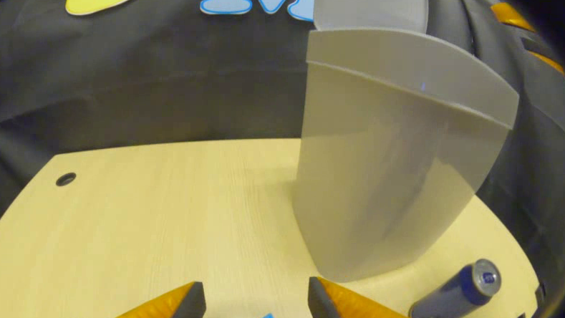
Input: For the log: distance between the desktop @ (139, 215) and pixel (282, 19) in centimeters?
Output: 57.9cm
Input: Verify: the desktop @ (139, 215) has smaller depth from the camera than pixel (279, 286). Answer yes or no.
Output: No
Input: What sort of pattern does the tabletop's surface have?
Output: pale wood grain
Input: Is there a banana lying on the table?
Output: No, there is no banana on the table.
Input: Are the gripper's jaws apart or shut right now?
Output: open, jaws apart
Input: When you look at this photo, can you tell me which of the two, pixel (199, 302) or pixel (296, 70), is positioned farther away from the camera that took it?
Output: Pixel (296, 70)
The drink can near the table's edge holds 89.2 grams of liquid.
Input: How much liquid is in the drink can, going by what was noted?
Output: The drink can holds 89.2 grams of liquid.
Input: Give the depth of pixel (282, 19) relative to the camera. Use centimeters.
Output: 48.2cm
